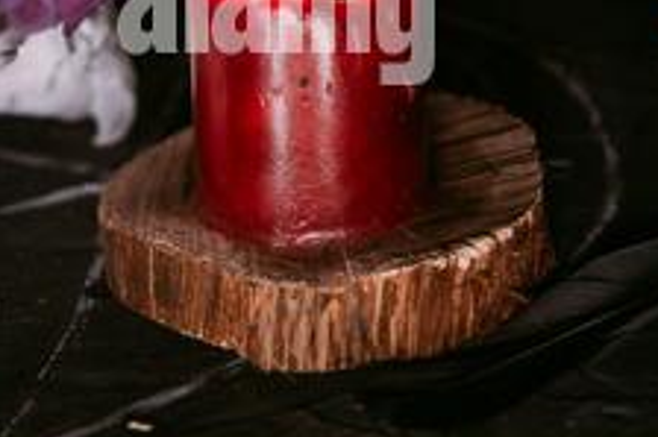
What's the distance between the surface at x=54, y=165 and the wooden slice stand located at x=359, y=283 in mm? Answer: 154 millimeters.
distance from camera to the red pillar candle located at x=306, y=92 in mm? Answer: 634 millimeters.
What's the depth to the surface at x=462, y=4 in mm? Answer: 859 millimeters.
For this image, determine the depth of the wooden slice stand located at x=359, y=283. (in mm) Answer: 624 millimeters.
